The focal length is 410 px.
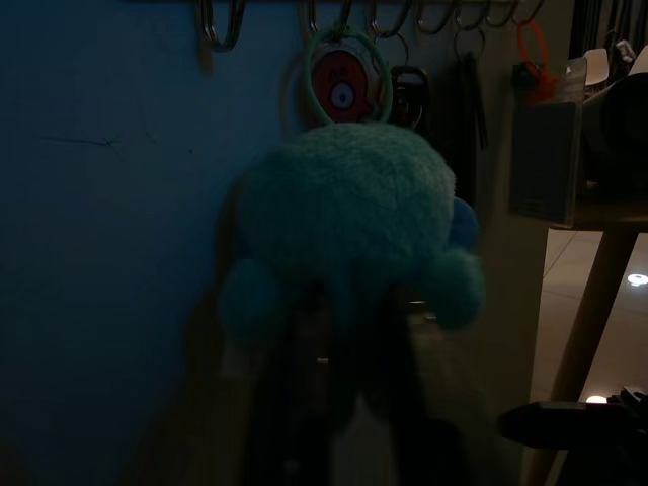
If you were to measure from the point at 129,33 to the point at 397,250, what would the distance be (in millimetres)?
98

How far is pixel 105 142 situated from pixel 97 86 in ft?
0.051

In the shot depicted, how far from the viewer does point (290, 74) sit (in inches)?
6.48

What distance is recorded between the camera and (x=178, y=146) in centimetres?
13.4

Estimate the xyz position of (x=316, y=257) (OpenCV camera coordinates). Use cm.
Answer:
(-0.2, 0.4, 10.5)

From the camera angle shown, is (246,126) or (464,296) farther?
(246,126)

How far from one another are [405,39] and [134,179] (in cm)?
16.7

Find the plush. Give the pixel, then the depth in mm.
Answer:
(350, 217), 104 mm

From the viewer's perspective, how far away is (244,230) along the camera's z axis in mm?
115

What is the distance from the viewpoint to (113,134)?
4.68 inches

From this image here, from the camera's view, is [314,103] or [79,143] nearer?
[79,143]

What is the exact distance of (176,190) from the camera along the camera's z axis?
137 millimetres

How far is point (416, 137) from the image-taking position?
126mm

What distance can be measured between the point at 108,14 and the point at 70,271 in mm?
74

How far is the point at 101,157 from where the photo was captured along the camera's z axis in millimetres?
118

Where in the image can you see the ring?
(346,88)

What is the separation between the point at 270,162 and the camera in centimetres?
11.6

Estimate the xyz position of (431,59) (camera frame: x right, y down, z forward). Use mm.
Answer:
(64, -109, 236)
